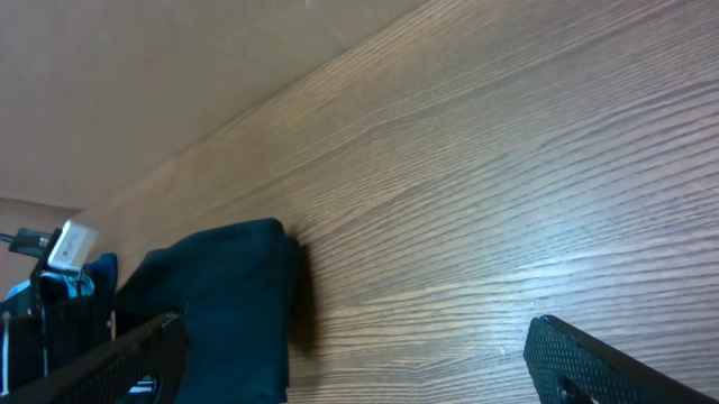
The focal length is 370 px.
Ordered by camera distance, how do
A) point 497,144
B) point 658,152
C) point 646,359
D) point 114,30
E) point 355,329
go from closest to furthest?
point 646,359, point 658,152, point 497,144, point 355,329, point 114,30

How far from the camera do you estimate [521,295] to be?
0.34 m

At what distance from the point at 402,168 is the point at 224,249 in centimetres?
23.5

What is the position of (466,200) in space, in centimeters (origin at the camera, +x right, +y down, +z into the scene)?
(12.0, 0.0, 39.8)

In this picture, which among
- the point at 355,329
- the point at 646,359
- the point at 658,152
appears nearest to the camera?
the point at 646,359

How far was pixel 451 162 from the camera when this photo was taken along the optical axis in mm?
419

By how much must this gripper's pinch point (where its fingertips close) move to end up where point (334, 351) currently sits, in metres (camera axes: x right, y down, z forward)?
(-0.027, 0.148, 0.343)

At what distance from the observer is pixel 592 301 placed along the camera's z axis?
31.4cm

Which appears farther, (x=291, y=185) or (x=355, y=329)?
(x=291, y=185)

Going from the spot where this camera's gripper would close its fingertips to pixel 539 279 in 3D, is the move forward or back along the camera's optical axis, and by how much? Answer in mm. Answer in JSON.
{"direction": "forward", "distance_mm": 245}

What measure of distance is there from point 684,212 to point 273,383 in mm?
409

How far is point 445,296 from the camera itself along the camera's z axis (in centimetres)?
38.3

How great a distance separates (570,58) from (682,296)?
0.24m

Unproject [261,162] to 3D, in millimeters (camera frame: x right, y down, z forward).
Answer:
(-157, -63, 603)

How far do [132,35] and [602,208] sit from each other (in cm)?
59.7

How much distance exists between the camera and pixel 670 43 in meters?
0.33

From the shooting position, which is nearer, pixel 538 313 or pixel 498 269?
pixel 538 313

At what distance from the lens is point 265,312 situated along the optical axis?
1.327 ft

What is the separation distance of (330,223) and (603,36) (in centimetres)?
36.8

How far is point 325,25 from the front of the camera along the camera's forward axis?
51.8cm

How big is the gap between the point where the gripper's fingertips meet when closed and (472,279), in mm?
306

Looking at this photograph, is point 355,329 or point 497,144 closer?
point 497,144

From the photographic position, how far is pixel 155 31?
48.9cm

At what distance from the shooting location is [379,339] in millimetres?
410

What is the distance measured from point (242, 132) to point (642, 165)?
0.57 m

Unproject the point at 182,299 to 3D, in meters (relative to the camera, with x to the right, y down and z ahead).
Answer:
(-0.181, 0.103, 0.378)

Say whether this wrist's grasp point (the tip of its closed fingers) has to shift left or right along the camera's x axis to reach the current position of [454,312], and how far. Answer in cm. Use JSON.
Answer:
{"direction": "right", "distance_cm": 10.1}
